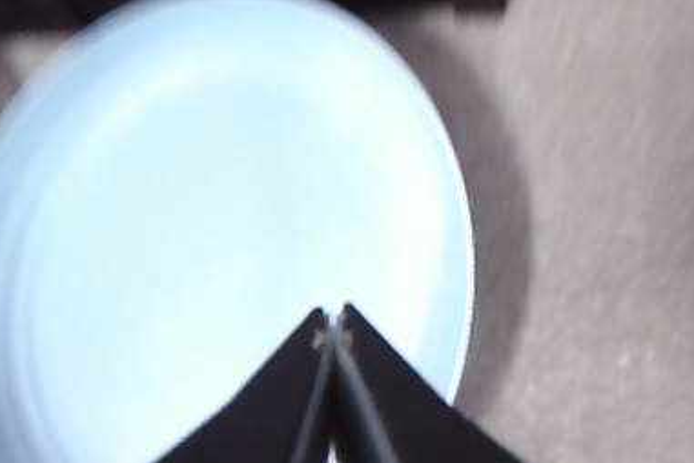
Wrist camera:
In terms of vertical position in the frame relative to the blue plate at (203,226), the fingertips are further down.
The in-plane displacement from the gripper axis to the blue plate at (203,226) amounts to 5cm left and 5cm down.
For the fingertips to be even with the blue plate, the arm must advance 15cm.
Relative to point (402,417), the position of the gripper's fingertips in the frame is higher.
